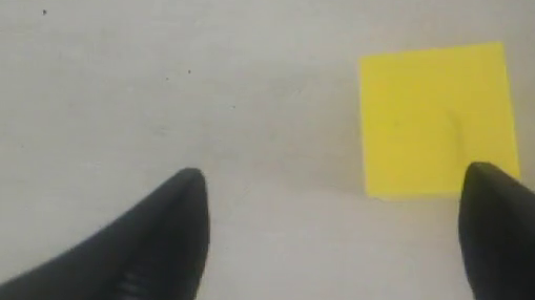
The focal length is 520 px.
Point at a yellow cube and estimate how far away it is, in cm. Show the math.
Pixel: (437, 115)
Opposite edges: (362, 130), (511, 114)
Apparent span = √((511 − 362)² + (130 − 114)²) = 150 px
Real span ≈ 6.2 cm
Depth = focal length × real span ÷ apparent span = 520 × 6.2 ÷ 150 = 21.5 cm
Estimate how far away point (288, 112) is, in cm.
29.7
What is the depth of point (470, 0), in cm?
29.5
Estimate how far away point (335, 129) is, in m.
0.288
